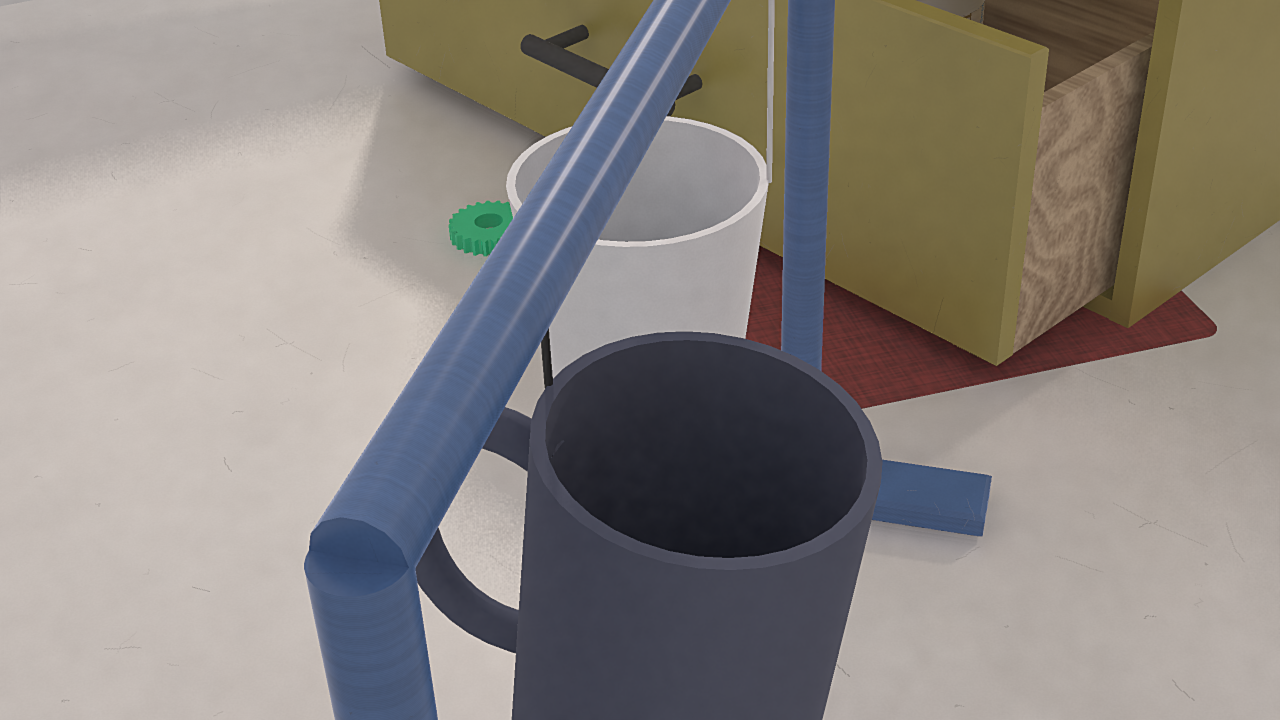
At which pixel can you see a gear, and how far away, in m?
(479, 226), 0.902 m

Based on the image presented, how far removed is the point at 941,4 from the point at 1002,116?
7.58 inches

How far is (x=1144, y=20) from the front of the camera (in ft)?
2.896

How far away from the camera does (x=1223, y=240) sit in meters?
0.844

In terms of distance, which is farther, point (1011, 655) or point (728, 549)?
point (1011, 655)

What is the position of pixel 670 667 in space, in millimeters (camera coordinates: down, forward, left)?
(59, 322, -6)

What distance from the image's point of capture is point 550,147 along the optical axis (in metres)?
0.583

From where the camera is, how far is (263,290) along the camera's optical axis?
33.95 inches

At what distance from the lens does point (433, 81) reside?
1.050 m

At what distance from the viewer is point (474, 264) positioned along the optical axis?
87.6 centimetres

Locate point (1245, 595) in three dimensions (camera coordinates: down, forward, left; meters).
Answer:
(0.093, 0.660, -0.238)

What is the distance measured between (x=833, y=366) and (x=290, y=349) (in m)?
0.263

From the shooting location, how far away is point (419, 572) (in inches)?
15.13

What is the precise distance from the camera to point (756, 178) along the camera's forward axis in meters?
0.565

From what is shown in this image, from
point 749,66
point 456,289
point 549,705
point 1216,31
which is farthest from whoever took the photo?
point 456,289

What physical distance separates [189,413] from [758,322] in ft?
0.899

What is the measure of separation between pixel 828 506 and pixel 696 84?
50.3 cm

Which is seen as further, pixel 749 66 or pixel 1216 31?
pixel 749 66
